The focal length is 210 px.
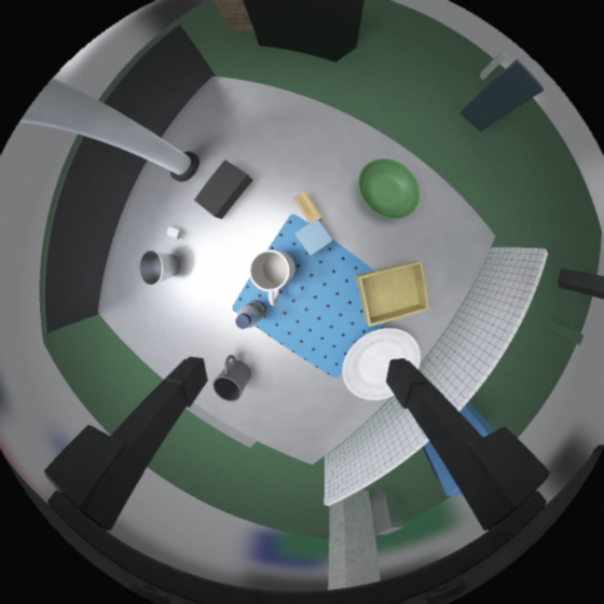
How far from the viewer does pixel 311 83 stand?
3.290ft

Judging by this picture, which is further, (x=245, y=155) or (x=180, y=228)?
(x=180, y=228)

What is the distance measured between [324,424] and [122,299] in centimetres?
78.6

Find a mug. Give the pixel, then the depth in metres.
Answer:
[271, 272], 0.472 metres

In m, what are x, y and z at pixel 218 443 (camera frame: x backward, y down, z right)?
(-1.765, 1.533, -0.903)

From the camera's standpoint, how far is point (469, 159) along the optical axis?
102.3 cm

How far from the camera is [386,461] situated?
425 millimetres

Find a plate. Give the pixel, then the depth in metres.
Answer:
(374, 361), 0.499 metres

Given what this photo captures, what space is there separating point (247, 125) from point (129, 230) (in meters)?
0.48

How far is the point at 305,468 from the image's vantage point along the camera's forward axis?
68.89 inches

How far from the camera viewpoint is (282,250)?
0.46 meters

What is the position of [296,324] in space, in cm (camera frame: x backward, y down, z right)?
(-49.8, 5.3, -1.4)

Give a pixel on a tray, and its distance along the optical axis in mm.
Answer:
[392, 292], 462 mm

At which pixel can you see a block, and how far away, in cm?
(314, 237), 40.0 cm

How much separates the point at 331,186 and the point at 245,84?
456 millimetres

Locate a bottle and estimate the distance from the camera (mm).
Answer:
[250,314], 410 mm

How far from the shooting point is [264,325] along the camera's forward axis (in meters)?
0.50

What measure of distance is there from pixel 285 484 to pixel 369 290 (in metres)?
2.69

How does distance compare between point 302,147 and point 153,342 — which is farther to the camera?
point 153,342

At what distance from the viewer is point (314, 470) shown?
5.746 feet

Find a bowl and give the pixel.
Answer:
(388,189)

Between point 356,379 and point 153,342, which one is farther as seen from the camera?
point 153,342

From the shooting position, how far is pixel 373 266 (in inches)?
17.98
